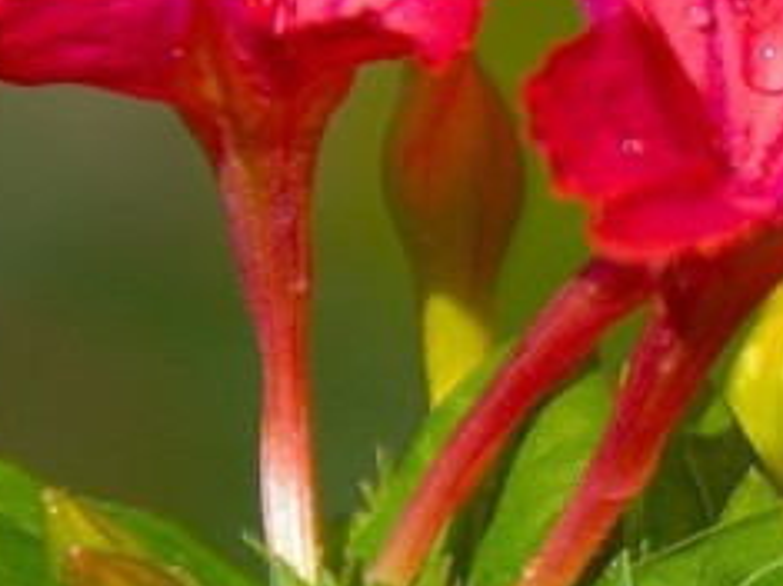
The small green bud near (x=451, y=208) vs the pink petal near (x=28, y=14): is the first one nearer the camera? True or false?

false

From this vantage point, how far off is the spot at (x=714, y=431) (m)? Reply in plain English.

Around 0.233 meters.

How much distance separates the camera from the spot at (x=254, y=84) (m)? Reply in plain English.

It's about 0.218 meters away.

